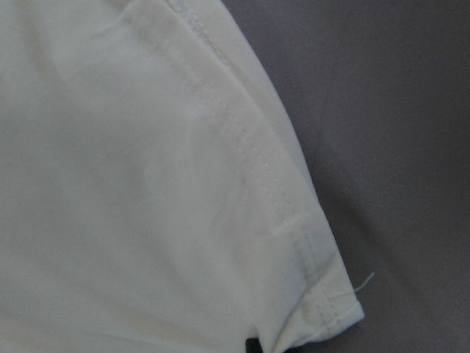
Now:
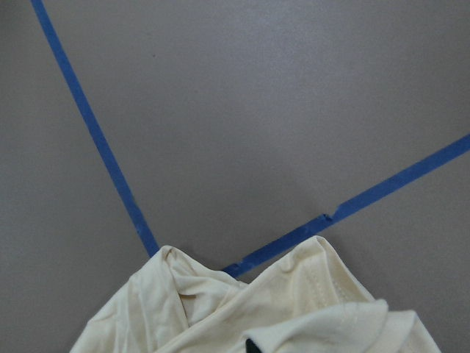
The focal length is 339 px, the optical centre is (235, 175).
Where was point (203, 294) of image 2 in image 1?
out of view
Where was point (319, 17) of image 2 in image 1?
out of view
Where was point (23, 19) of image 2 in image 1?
out of view
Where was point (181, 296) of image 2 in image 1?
out of view
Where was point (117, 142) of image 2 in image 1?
out of view
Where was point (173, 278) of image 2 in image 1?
out of view
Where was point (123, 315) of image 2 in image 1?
out of view
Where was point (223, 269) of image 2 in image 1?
out of view
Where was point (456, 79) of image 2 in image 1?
out of view
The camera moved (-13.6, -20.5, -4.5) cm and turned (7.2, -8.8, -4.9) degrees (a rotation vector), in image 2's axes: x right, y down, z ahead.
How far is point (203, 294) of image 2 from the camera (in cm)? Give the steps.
Match in image 1: out of view, so can't triangulate
Estimated depth ≈ 24.3 cm
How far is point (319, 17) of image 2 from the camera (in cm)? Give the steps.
Match in image 1: out of view, so can't triangulate
Estimated depth ≈ 27.0 cm
